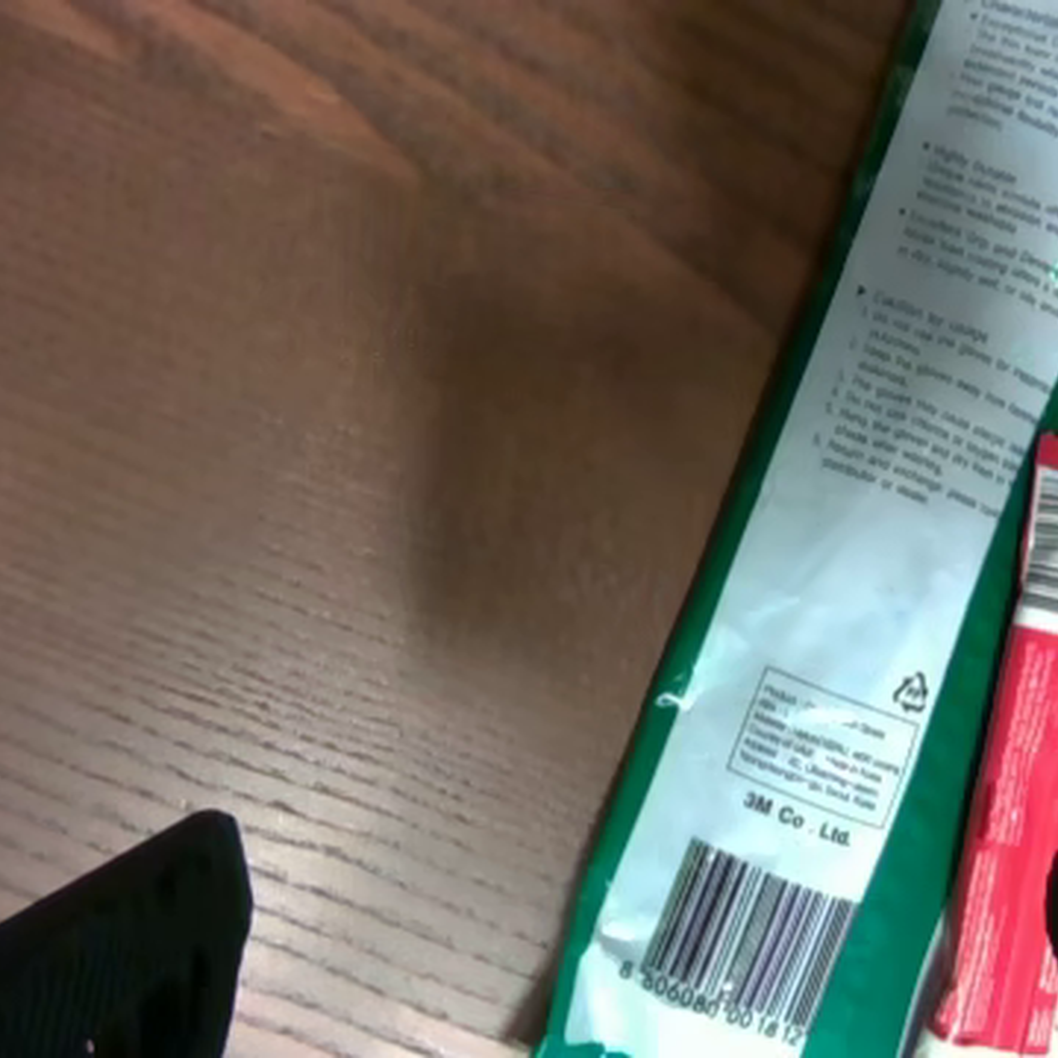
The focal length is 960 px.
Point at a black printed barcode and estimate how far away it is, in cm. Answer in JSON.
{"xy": [747, 938], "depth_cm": 19.1}
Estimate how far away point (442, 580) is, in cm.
19.5
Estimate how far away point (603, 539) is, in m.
0.199
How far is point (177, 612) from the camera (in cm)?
18.8
